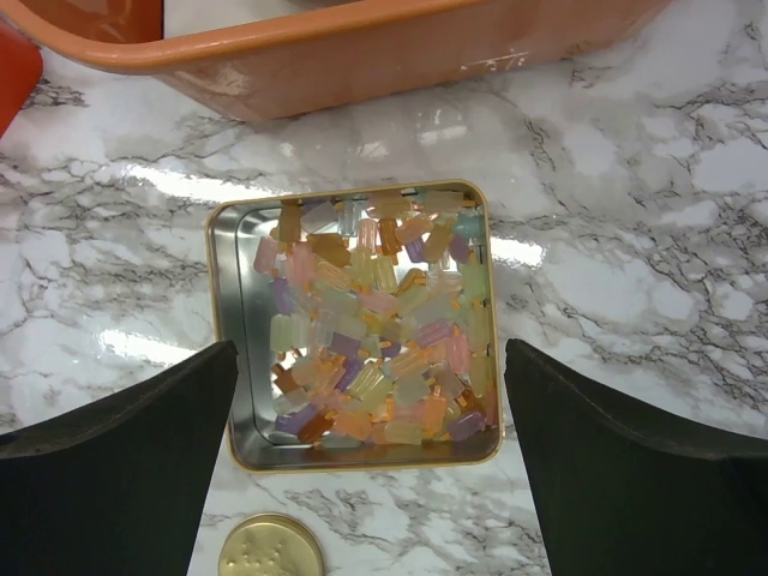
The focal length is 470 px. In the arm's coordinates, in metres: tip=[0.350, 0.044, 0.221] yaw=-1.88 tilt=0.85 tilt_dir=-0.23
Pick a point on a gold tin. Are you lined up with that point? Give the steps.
Gold tin: at (270, 545)
Spot straight below the gripper: (400, 311)
Gap right in the picture ≈ -0.103 m
Gap up in the picture ≈ -0.183 m
Picture right, in the arm's axes = (cos(yaw), sin(yaw)) = (cos(-1.88), sin(-1.88)) = (-0.304, -0.953)
Picture up, in the arm's axes = (-sin(yaw), cos(yaw)) = (0.953, -0.304)
Move = gap right × picture right + gap up × picture up = -0.103 × (-0.304, -0.953) + (-0.183) × (0.953, -0.304) = (-0.143, 0.154) m
Target = tip + move = (0.350, 0.044) + (-0.143, 0.154) = (0.207, 0.198) m
Distance to move = √((-0.143)² + 0.154²) = 0.210 m
Lined up (within 0.02 m)? 0.210 ≥ 0.02, so no
